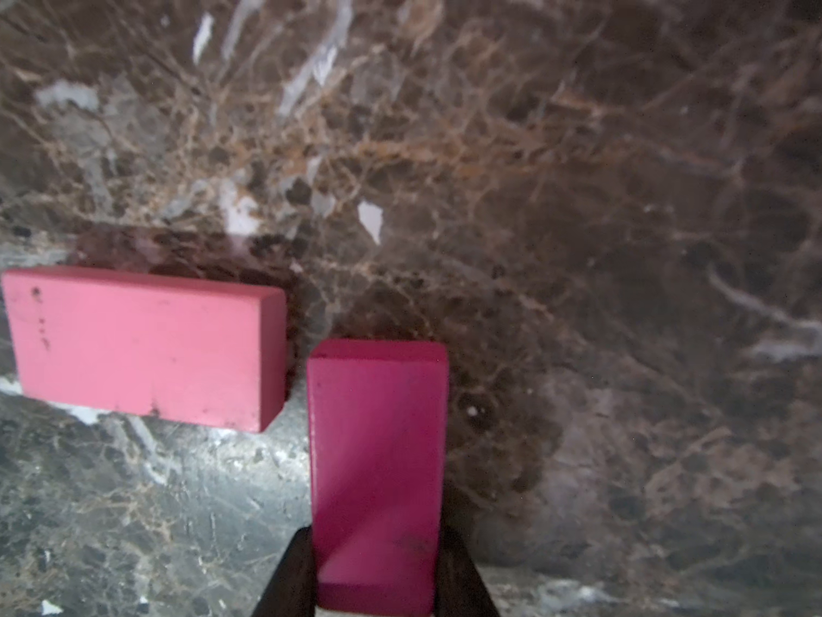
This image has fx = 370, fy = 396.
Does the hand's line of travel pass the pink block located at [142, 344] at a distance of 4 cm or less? No
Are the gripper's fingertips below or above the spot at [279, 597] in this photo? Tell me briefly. The gripper's fingertips appear above the spot at [279, 597] in the photo.
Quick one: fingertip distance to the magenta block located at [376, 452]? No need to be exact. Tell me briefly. Something like 3 cm.
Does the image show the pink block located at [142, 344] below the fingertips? No.
